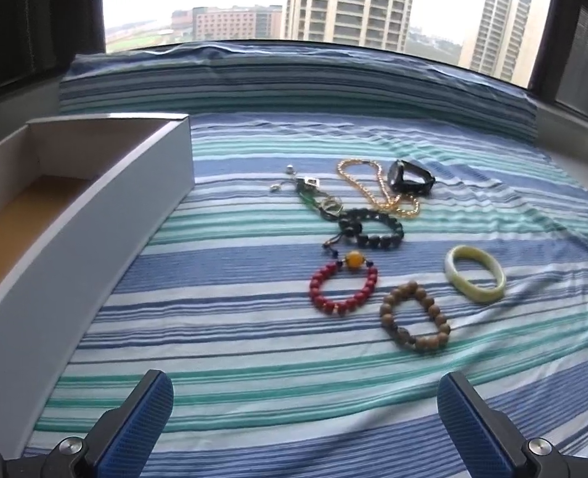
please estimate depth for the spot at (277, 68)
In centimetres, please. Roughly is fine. Roughly 65 cm
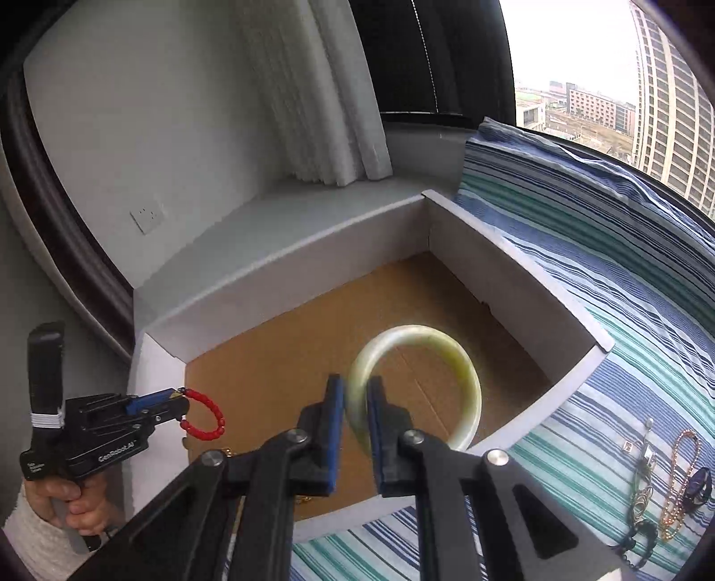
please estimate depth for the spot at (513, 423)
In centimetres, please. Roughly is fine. Roughly 15 cm
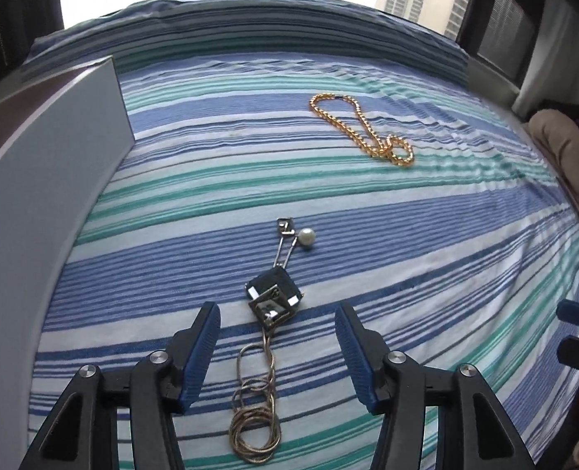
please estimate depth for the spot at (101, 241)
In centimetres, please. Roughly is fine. Roughly 15 cm
